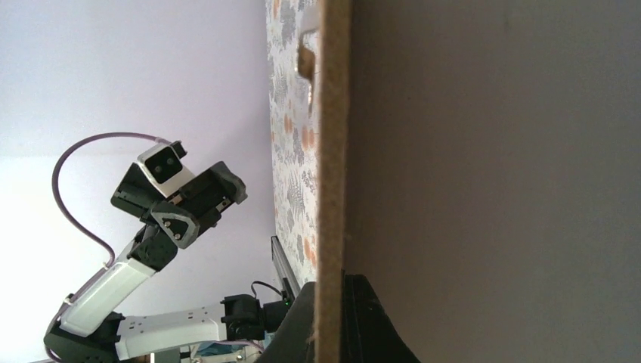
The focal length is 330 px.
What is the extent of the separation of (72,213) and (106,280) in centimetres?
41.4

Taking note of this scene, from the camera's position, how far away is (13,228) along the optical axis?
30.56 inches

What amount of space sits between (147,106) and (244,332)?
579mm

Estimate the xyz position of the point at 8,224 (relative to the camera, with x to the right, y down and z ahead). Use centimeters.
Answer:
(-75.1, 9.5, 77.1)

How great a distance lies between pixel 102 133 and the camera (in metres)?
0.78

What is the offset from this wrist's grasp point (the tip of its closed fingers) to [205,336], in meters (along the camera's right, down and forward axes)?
(-0.227, 0.262, 0.531)

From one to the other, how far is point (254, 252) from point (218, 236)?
0.391 feet

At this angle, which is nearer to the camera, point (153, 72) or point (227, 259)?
point (153, 72)

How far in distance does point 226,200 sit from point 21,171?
627 millimetres

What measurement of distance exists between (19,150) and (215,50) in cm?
50.4

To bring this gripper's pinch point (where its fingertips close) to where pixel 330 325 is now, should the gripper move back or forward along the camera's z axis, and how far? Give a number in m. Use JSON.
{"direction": "back", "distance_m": 0.031}

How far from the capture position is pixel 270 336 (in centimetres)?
70.5

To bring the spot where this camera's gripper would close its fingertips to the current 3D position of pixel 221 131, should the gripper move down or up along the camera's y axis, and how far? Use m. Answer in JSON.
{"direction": "up", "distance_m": 0.175}

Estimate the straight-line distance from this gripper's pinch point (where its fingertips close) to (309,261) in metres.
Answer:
0.48

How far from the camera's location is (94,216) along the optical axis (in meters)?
0.83

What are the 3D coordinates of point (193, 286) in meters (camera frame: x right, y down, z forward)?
(-0.383, 0.303, 0.961)

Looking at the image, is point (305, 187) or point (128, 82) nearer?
point (305, 187)

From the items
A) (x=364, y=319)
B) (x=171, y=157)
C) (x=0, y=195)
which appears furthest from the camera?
(x=0, y=195)

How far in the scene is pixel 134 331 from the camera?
59.0 centimetres

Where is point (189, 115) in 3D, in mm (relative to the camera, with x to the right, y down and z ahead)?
(-339, -176, 827)

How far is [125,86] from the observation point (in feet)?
2.52

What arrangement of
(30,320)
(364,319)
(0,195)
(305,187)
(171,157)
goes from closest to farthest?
(364,319)
(171,157)
(305,187)
(0,195)
(30,320)

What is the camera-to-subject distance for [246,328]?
0.65 metres

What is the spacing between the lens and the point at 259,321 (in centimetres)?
66.5

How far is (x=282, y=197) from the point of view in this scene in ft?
2.54

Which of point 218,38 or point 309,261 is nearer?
point 309,261

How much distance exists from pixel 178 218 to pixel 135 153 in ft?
1.75
